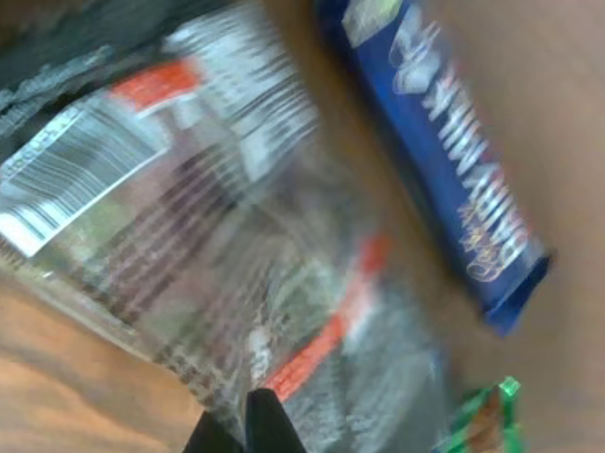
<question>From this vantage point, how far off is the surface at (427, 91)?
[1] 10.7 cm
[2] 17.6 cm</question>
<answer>2</answer>
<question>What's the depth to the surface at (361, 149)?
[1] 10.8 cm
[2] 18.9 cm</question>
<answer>2</answer>
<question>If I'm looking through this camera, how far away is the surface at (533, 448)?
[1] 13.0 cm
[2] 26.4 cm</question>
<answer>2</answer>
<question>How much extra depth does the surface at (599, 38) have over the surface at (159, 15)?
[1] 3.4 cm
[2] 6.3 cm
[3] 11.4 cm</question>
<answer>3</answer>
